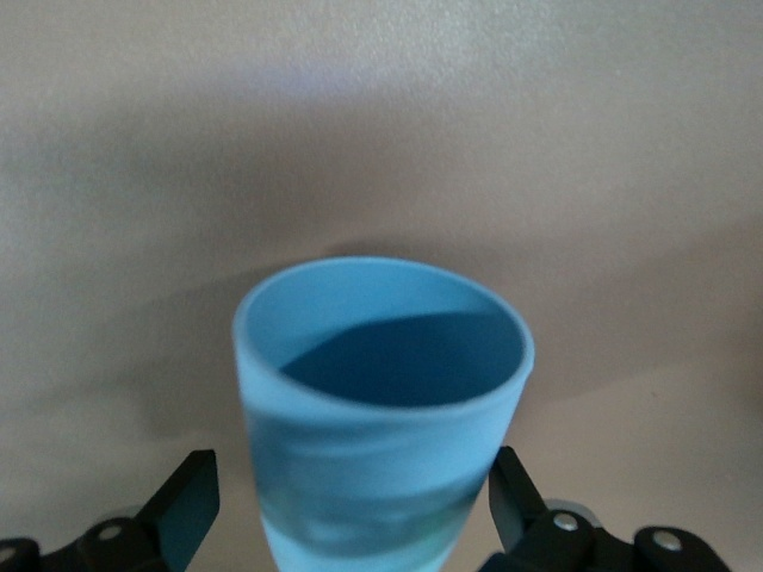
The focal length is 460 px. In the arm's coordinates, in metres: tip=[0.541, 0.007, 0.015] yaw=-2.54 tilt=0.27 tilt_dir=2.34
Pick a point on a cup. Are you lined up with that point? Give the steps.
Cup: at (385, 368)
Going straight down, the gripper lands at: (354, 425)
Error right in the picture ≈ 0.012 m
Error up in the picture ≈ 0.027 m
Picture right, in the arm's axes = (cos(yaw), sin(yaw)) = (cos(-2.54), sin(-2.54)) = (-0.824, -0.566)
Picture up, in the arm's axes = (-sin(yaw), cos(yaw)) = (0.566, -0.824)
Move = error right * picture right + error up * picture up = 0.012 * (-0.824, -0.566) + 0.027 * (0.566, -0.824) = (0.005, -0.029) m
Target = tip + move = (0.541, 0.007) + (0.005, -0.029) = (0.546, -0.022) m
Distance to move = sqrt(0.005^2 + (-0.029)^2) = 0.029 m
Lined up (within 0.02 m)? 0.029 >= 0.02, so no
